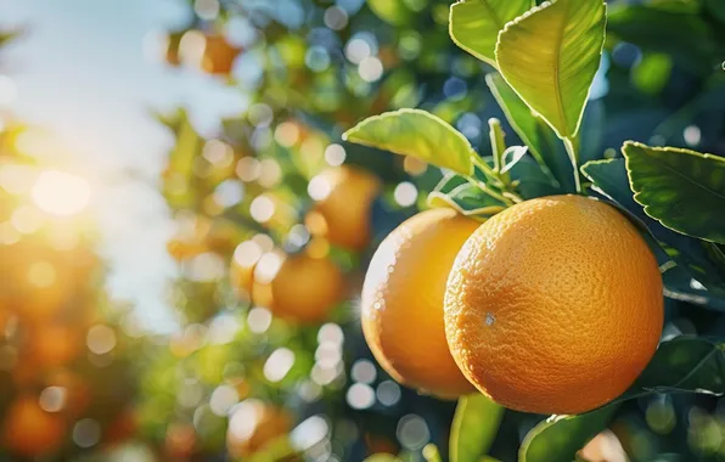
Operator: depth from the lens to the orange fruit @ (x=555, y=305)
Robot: 33.6 cm.
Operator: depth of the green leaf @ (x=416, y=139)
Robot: 39.7 cm.
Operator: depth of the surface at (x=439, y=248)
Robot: 39.1 cm.
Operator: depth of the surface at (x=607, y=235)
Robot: 34.6 cm.
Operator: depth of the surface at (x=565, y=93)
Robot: 35.1 cm.
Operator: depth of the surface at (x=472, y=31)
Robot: 35.5 cm.
